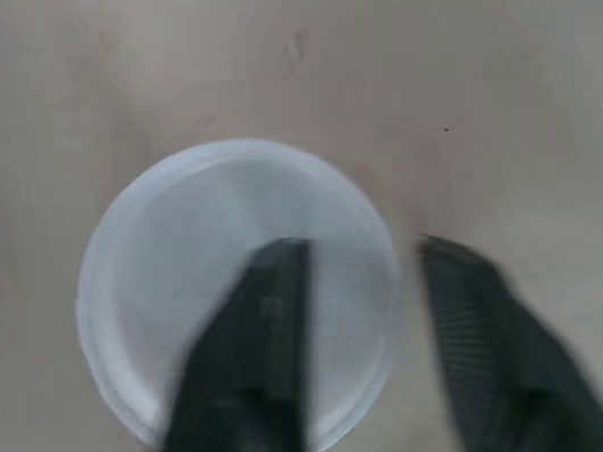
camera depth of point (501, 70) = 88 millimeters
point (463, 236) distance from viewpoint = 92 millimeters
real distance point (351, 95) to point (401, 67) = 12 millimeters
point (186, 152) depth estimate = 97 millimeters
point (351, 95) depth value = 92 millimeters
point (401, 67) depth estimate = 90 millimeters
measured depth of point (527, 217) = 90 millimeters
point (50, 81) depth value = 101 millimeters
